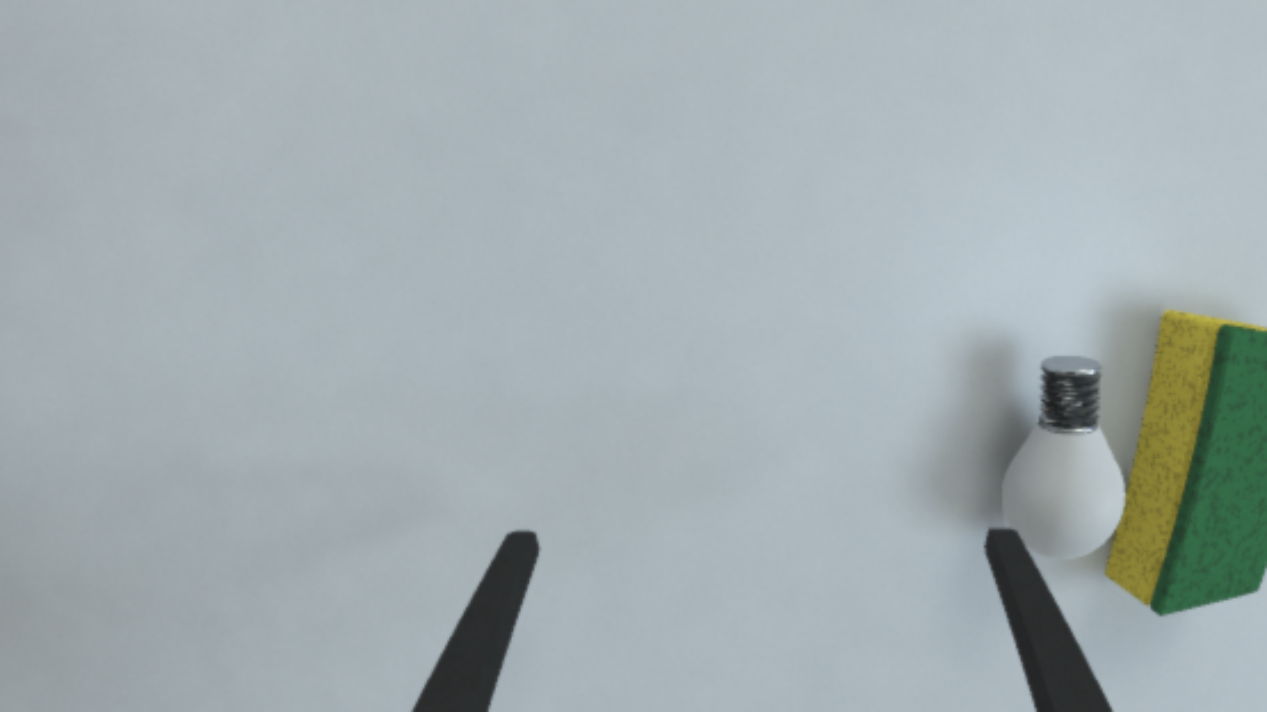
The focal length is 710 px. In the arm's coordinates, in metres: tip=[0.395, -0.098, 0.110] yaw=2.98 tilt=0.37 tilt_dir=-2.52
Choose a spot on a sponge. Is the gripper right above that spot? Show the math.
Sponge: at (1213, 462)
Where the gripper would land: (722, 478)
Gap right in the picture ≈ 0.142 m
Gap up in the picture ≈ -0.001 m
Picture right, in the arm's axes = (cos(yaw), sin(yaw)) = (cos(2.98), sin(2.98)) = (-0.987, 0.161)
Picture up, in the arm's axes = (-sin(yaw), cos(yaw)) = (-0.161, -0.987)
Move = gap right * picture right + gap up * picture up = 0.142 * (-0.987, 0.161) + (-0.001) * (-0.161, -0.987) = (-0.140, 0.024) m
New position = tip + move = (0.395, -0.098) + (-0.140, 0.024) = (0.255, -0.074) m
Length of the move = sqrt((-0.140)^2 + 0.024^2) = 0.142 m
Lined up (within 0.02 m)? 0.142 >= 0.02, so no
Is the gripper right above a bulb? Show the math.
Bulb: at (1064, 468)
Where the gripper would land: (722, 478)
Gap right in the picture ≈ 0.083 m
Gap up in the picture ≈ 0.002 m
Picture right, in the arm's axes = (cos(yaw), sin(yaw)) = (cos(2.98), sin(2.98)) = (-0.987, 0.161)
Picture up, in the arm's axes = (-sin(yaw), cos(yaw)) = (-0.161, -0.987)
Move = gap right * picture right + gap up * picture up = 0.083 * (-0.987, 0.161) + 0.002 * (-0.161, -0.987) = (-0.082, 0.011) m
New position = tip + move = (0.395, -0.098) + (-0.082, 0.011) = (0.313, -0.087) m
Length of the move = sqrt((-0.082)^2 + 0.011^2) = 0.083 m
Lined up (within 0.02 m)? 0.083 >= 0.02, so no
